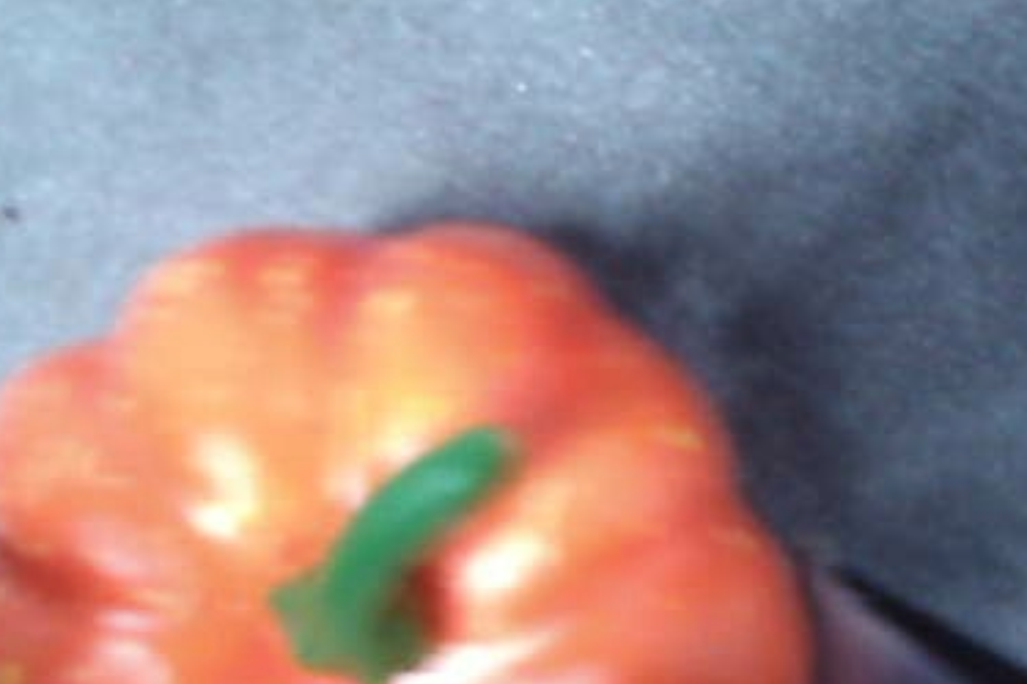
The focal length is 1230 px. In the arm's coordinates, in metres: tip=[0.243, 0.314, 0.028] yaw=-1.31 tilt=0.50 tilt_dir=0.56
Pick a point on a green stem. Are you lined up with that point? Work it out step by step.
Green stem: pixel (347, 619)
Where the gripper would land: (377, 581)
Error right in the picture ~ 0.004 m
Error up in the picture ~ 0.001 m
Picture right, in the arm's axes = (cos(yaw), sin(yaw)) = (cos(-1.31), sin(-1.31)) = (0.258, -0.966)
Picture up, in the arm's axes = (-sin(yaw), cos(yaw)) = (0.966, 0.258)
Move = error right * picture right + error up * picture up = 0.004 * (0.258, -0.966) + 0.001 * (0.966, 0.258) = (0.002, -0.004) m
Goal = tip + move = (0.243, 0.314) + (0.002, -0.004) = (0.245, 0.310) m
Distance to move = sqrt(0.002**2 + (-0.004)**2) = 0.004 m
Lined up (within 0.02 m)? 0.004 < 0.02, so yes
